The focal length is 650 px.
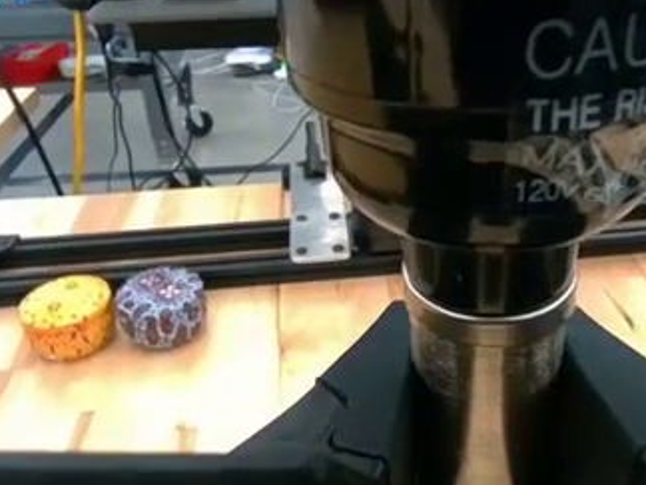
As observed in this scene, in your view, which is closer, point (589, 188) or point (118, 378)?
point (589, 188)

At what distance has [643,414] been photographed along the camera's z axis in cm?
6.2

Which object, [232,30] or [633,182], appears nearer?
[633,182]

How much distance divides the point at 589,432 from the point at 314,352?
327 millimetres

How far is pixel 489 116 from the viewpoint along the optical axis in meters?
0.055

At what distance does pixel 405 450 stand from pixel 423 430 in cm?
1.3

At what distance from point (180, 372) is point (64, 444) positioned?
66 millimetres

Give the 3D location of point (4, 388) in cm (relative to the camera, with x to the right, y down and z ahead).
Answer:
(-17.3, 8.0, 38.6)

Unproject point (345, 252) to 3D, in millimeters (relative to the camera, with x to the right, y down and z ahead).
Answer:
(17, 6, 433)

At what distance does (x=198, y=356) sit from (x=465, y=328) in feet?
1.109

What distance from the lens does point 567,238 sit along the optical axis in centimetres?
6.3

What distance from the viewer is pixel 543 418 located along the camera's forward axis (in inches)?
3.07

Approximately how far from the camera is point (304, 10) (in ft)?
0.200

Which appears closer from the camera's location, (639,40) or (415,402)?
(639,40)

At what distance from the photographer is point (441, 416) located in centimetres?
7.9

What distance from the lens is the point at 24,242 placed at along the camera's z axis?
1.505ft

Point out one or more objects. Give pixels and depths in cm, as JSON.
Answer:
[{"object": "black socket", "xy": [469, 112], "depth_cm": 5.6}]

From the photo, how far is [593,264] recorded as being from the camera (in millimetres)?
432
